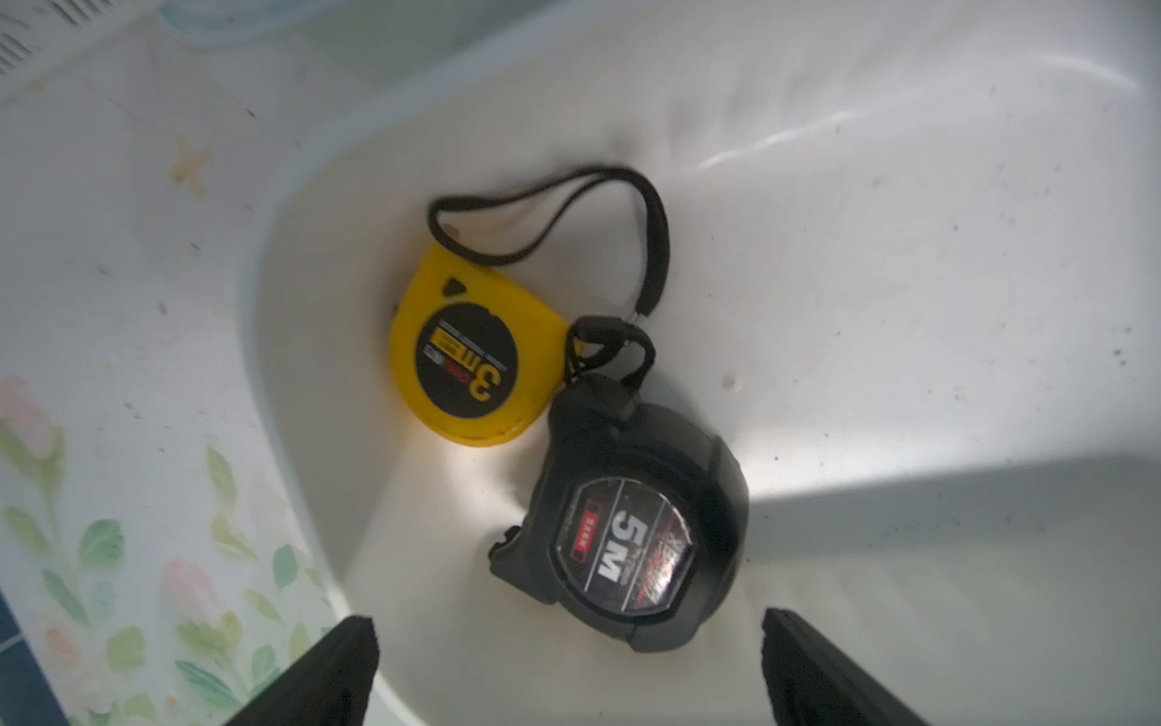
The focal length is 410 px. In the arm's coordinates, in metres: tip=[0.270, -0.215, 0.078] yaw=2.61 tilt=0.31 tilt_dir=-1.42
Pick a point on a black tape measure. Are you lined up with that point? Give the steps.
Black tape measure: pixel (635, 535)
Going straight down, the gripper lands at: (583, 557)
Error right in the picture ≈ 0.015 m
Error up in the picture ≈ 0.009 m
Picture right, in the arm's axes = (cos(yaw), sin(yaw)) = (cos(2.61), sin(2.61)) = (-0.862, 0.507)
Picture up, in the arm's axes = (-sin(yaw), cos(yaw)) = (-0.507, -0.862)
Move = error right × picture right + error up × picture up = 0.015 × (-0.862, 0.507) + 0.009 × (-0.507, -0.862) = (-0.017, 0.000) m
New position = tip + move = (0.270, -0.215) + (-0.017, 0.000) = (0.253, -0.215) m
Length of the move = √((-0.017)² + 0.000²) = 0.017 m
Lined up (within 0.02 m)? 0.017 < 0.02, so yes
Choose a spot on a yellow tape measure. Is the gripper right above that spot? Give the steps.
Yellow tape measure: pixel (465, 364)
Going straight down, the gripper lands at: (583, 557)
Error right in the picture ≈ -0.041 m
Error up in the picture ≈ 0.049 m
Picture right, in the arm's axes = (cos(yaw), sin(yaw)) = (cos(2.61), sin(2.61)) = (-0.862, 0.507)
Picture up, in the arm's axes = (-sin(yaw), cos(yaw)) = (-0.507, -0.862)
Move = error right × picture right + error up × picture up = -0.041 × (-0.862, 0.507) + 0.049 × (-0.507, -0.862) = (0.010, -0.063) m
New position = tip + move = (0.270, -0.215) + (0.010, -0.063) = (0.280, -0.278) m
Length of the move = √(0.010² + (-0.063)²) = 0.064 m
Lined up (within 0.02 m)? 0.064 ≥ 0.02, so no
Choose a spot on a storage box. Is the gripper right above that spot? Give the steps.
Storage box: pixel (880, 219)
Going straight down, the gripper lands at: (583, 557)
Error right in the picture ≈ 0.081 m
Error up in the picture ≈ 0.088 m
Picture right, in the arm's axes = (cos(yaw), sin(yaw)) = (cos(2.61), sin(2.61)) = (-0.862, 0.507)
Picture up, in the arm's axes = (-sin(yaw), cos(yaw)) = (-0.507, -0.862)
Move = error right × picture right + error up × picture up = 0.081 × (-0.862, 0.507) + 0.088 × (-0.507, -0.862) = (-0.114, -0.035) m
New position = tip + move = (0.270, -0.215) + (-0.114, -0.035) = (0.156, -0.250) m
Length of the move = √((-0.114)² + (-0.035)²) = 0.119 m
Lined up (within 0.02 m)? 0.119 ≥ 0.02, so no
